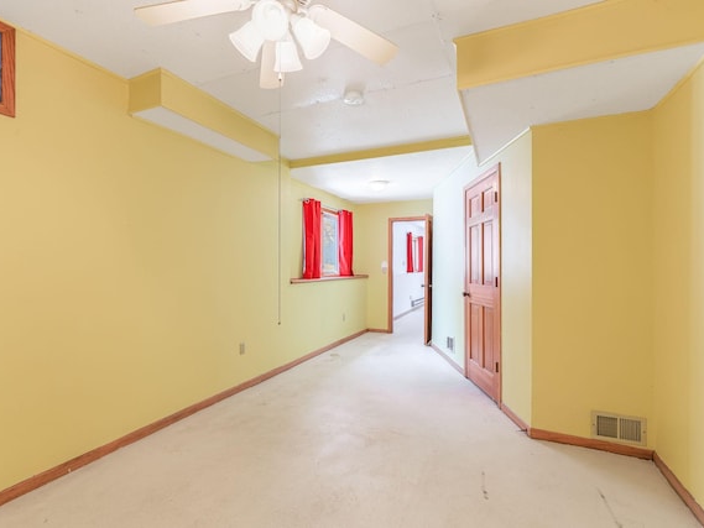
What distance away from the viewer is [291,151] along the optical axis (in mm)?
3863

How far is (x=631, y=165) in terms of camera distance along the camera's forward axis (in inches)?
92.3

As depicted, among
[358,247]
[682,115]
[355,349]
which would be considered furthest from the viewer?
[358,247]

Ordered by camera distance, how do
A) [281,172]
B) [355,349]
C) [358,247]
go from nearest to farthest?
[281,172] < [355,349] < [358,247]

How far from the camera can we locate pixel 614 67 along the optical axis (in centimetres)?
179

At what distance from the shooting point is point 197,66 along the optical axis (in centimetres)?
224

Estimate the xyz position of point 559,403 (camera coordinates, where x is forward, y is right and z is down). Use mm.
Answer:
(2502, 1393, 941)

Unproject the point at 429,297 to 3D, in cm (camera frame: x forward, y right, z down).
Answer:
(553, 116, 50)

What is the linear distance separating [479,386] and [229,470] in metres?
2.46

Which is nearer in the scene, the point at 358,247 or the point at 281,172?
the point at 281,172

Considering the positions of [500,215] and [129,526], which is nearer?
[129,526]

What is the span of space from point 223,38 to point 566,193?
7.60 ft

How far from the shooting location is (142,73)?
233cm

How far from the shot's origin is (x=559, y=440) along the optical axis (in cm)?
249

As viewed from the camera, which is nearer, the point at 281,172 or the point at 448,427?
the point at 448,427

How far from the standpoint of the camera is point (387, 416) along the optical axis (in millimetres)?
2945

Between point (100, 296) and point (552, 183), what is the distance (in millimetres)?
3042

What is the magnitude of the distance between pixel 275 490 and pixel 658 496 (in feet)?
6.53

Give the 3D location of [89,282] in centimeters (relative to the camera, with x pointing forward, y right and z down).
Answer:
(220, -162, 12)

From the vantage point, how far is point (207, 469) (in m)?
2.13

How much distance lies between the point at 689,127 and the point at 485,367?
2327mm

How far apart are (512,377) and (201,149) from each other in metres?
3.13

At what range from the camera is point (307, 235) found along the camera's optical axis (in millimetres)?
4745
